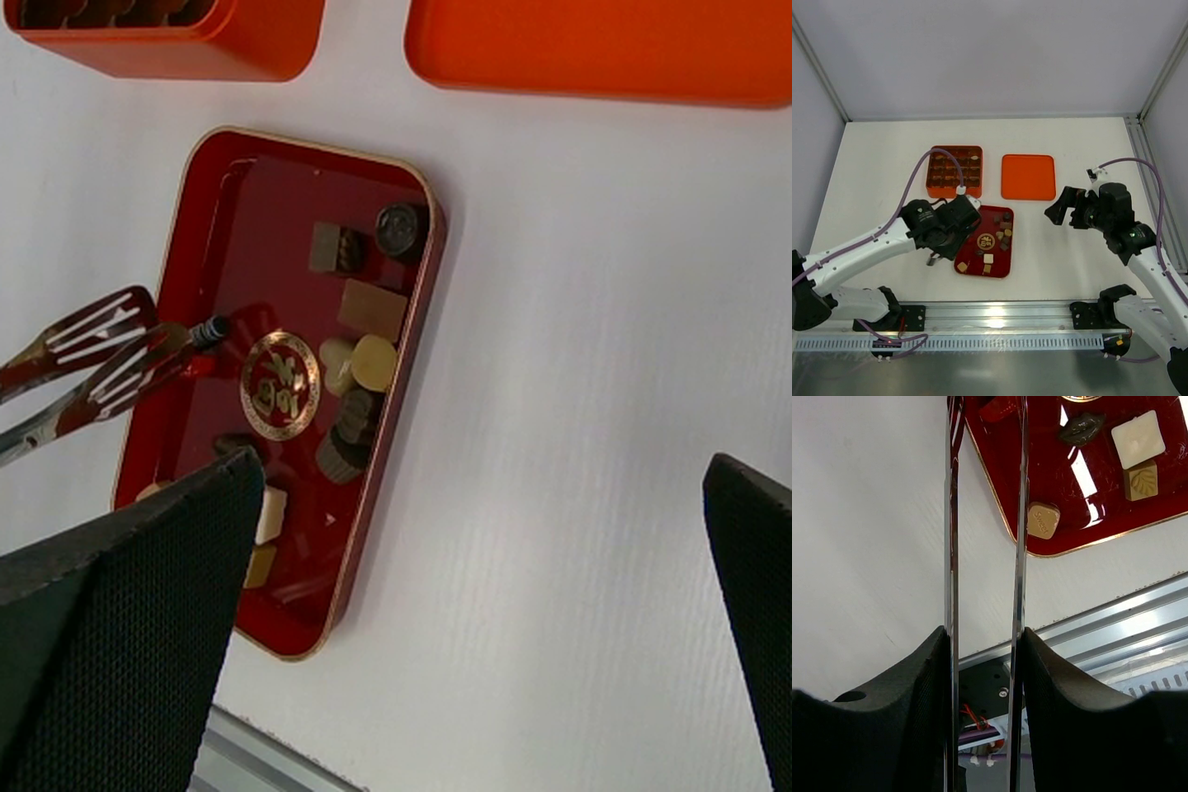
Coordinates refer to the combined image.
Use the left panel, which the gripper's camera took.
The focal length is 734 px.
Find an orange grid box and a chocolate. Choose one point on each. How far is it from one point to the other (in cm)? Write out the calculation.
Orange grid box: at (172, 48), depth ≈ 35.5 cm
Chocolate: at (376, 363), depth ≈ 32.5 cm
Gap across the image ≈ 18.7 cm
Depth gap = 35.5 - 32.5 = 3.0 cm
Total distance = sqrt(gap across the image^2 + depth gap^2) = sqrt(18.7^2 + 3.0^2) = 18.9 cm
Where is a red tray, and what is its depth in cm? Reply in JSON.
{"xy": [203, 241], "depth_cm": 39.5}
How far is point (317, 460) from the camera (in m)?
0.341
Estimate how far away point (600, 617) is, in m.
0.291
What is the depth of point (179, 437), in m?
0.411
